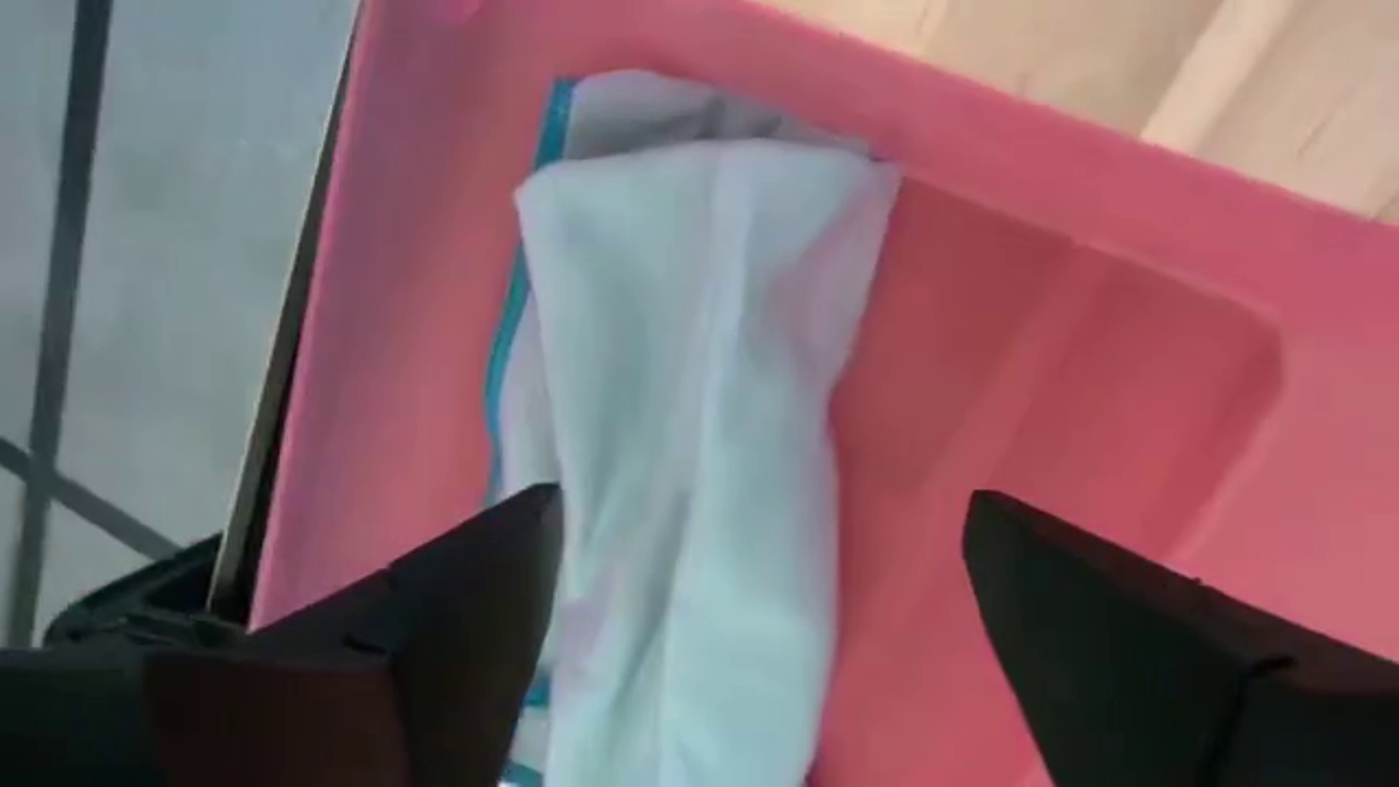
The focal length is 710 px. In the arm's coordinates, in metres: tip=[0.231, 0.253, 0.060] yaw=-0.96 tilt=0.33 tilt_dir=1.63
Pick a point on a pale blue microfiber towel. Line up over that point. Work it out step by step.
Pale blue microfiber towel: at (700, 416)
Where the gripper would land: (813, 450)
Error right in the picture ~ -0.022 m
Error up in the picture ~ 0.009 m
Picture right, in the arm's axes = (cos(yaw), sin(yaw)) = (cos(-0.96), sin(-0.96)) = (0.574, -0.819)
Picture up, in the arm's axes = (-sin(yaw), cos(yaw)) = (0.819, 0.574)
Move = error right * picture right + error up * picture up = -0.022 * (0.574, -0.819) + 0.009 * (0.819, 0.574) = (-0.005, 0.023) m
Target = tip + move = (0.231, 0.253) + (-0.005, 0.023) = (0.226, 0.276) m
Distance to move = sqrt((-0.005)**2 + 0.023**2) = 0.024 m
Lined up already (within 0.02 m)? 0.024 >= 0.02, so no
